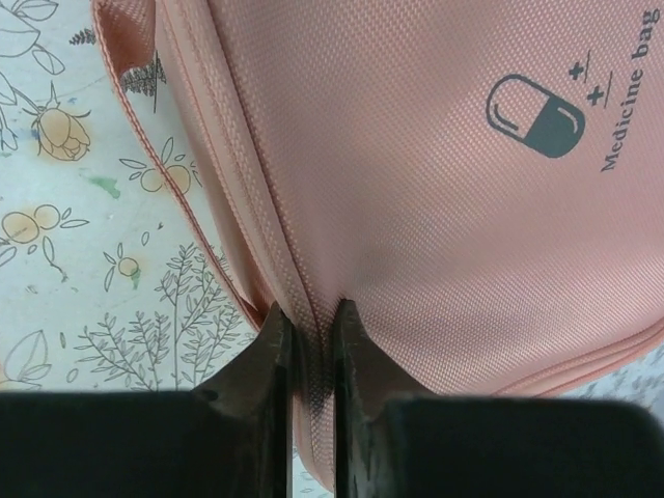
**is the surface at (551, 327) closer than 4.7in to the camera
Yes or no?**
No.

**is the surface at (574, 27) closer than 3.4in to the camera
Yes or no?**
No.

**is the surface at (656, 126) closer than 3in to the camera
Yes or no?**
No.

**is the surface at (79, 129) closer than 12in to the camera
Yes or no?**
Yes.

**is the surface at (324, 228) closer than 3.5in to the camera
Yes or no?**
No.

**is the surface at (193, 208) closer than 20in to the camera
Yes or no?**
Yes.

